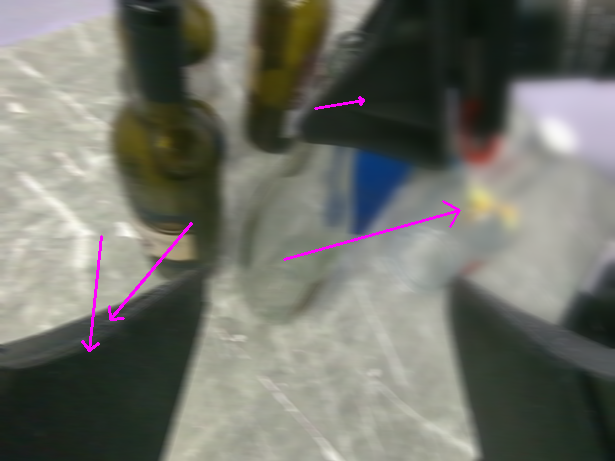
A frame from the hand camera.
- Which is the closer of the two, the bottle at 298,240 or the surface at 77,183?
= bottle at 298,240
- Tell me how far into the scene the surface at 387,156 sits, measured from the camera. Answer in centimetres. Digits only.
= 19.6
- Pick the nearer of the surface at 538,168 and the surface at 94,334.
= surface at 94,334
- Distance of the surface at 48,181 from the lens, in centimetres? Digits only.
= 45.5
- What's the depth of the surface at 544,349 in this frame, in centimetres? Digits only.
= 8.2
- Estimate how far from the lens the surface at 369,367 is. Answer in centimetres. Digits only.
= 42.6
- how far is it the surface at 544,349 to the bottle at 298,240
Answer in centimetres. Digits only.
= 21.4
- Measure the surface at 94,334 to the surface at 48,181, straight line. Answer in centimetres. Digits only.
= 43.7
